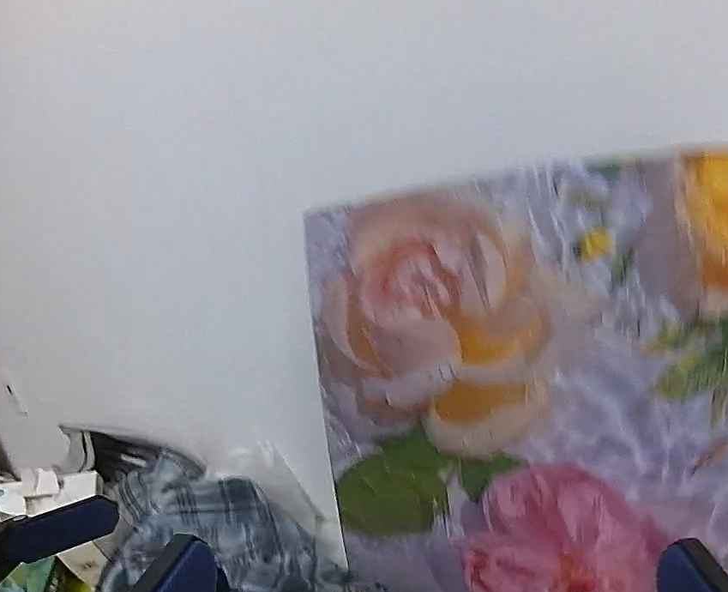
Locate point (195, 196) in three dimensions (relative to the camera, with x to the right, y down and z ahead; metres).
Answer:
(-0.157, -0.096, 0.470)

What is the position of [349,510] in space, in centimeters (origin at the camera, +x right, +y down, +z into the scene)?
(-1.4, 16.5, 38.8)

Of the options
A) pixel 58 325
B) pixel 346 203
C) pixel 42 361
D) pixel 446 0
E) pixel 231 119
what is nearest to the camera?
pixel 446 0

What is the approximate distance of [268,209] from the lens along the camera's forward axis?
42.9 centimetres

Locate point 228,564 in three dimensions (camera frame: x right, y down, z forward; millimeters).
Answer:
(-119, 217, 388)

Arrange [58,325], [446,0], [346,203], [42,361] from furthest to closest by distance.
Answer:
[42,361], [58,325], [346,203], [446,0]

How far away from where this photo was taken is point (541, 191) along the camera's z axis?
293mm

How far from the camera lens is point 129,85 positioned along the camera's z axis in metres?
0.486

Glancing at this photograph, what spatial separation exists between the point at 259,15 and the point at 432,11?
0.153 metres

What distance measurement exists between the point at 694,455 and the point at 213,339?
0.427 m

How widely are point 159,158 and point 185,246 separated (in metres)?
0.094

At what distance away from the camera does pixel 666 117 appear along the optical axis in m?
0.264

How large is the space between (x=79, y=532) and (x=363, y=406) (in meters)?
0.222

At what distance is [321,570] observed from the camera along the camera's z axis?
0.402m

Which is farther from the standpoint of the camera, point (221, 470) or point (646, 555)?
point (221, 470)

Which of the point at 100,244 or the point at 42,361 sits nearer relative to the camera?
the point at 100,244

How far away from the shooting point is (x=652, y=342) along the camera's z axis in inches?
10.13

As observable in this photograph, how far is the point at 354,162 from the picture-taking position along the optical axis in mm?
378

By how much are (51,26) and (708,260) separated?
0.757m

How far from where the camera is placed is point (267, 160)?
1.371ft

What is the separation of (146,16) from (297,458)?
476 millimetres

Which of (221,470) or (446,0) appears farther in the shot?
(221,470)

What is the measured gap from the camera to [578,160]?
28.3 centimetres
